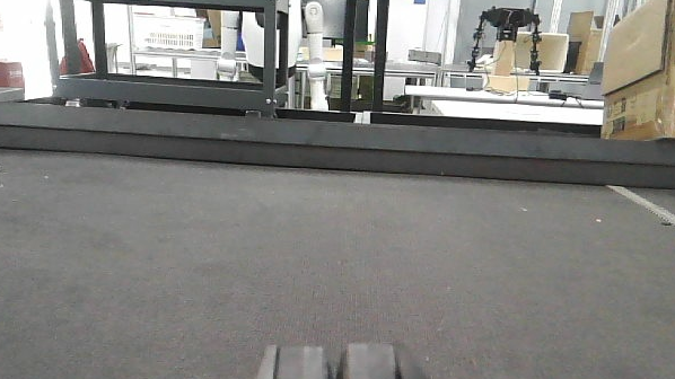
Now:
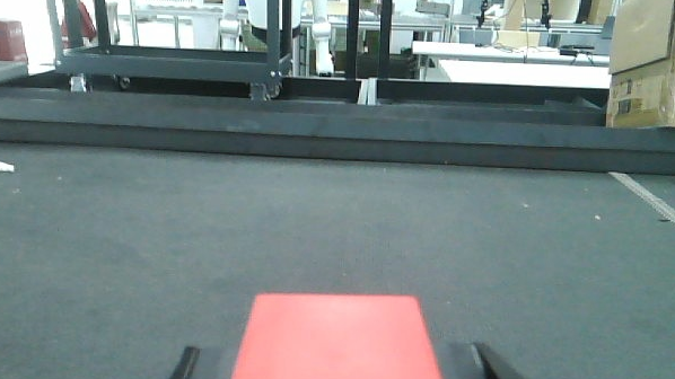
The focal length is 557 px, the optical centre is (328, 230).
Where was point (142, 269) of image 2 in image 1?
[126, 253]
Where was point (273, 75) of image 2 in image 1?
[269, 101]
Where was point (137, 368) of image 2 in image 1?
[114, 338]
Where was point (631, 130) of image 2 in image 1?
[628, 141]
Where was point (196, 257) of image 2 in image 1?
[184, 245]
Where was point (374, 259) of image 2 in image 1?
[370, 251]
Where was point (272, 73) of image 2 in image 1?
[268, 101]
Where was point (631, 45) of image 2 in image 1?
[624, 64]
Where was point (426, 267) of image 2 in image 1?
[424, 258]
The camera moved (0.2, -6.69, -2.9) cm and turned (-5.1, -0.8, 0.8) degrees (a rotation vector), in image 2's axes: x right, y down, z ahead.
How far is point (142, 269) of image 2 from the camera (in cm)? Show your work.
Match in image 1: (126, 253)
Lens distortion: small
With the camera's turn undone = (126, 253) rotated by (5.1, 0.8, -0.8) degrees = (135, 206)
Parallax in y = 206 - 269 = -63 px
Pixels from centre = 206 - 230 = -24 px
Depth = (focal length * move down - pixels from centre * move ahead) / parallax = (557 * (-6.69) - (-24) * (-2.9)) / (-63) = (-3726.33 - 69.6) / (-63) = -3795.93 / (-63) = 60.3 cm
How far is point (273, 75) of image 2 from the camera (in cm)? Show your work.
Match in image 1: (269, 101)
Lens distortion: small
With the camera's turn undone = (269, 101) rotated by (5.1, 0.8, -0.8) degrees = (273, 49)
Parallax in y = 49 - 75 = -26 px
Pixels from centre = 49 - 230 = -181 px
Depth = (focal length * move down - pixels from centre * move ahead) / parallax = (557 * (-6.69) - (-181) * (-2.9)) / (-26) = (-3726.33 - 524.9) / (-26) = -4251.23 / (-26) = 163.5 cm
